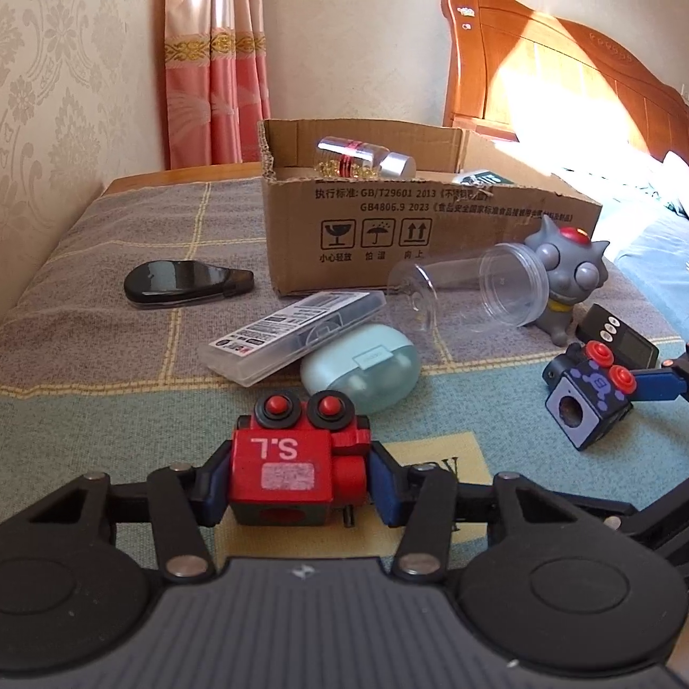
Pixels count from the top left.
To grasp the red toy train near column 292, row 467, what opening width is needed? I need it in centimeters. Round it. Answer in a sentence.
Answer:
I'd put it at 5 centimetres.
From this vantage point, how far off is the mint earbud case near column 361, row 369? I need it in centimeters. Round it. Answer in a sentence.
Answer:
The mint earbud case near column 361, row 369 sits about 18 centimetres away.
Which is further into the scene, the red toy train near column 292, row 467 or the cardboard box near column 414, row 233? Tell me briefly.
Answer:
Looks like the cardboard box.
